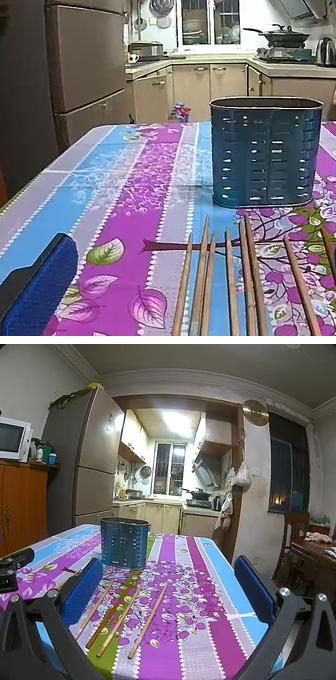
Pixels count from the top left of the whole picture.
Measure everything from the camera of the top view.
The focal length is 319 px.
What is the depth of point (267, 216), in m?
0.409
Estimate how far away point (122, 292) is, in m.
0.281
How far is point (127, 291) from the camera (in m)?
0.282
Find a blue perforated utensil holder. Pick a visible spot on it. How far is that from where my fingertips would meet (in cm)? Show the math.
Where the fingertips would meet: at (202, 224), depth ≈ 13.1 cm
Blue perforated utensil holder: at (266, 152), depth ≈ 40.6 cm
Ahead = object depth - fingertip depth = 40.6 - 13.1 = 27.5 cm
Right of the fingertips ≈ 8.2 cm
Down from the fingertips ≈ -2.1 cm
Total distance = √(ahead² + right² + down²) = √(27.5² + 8.2² + (-2.1)²) = 28.8 cm
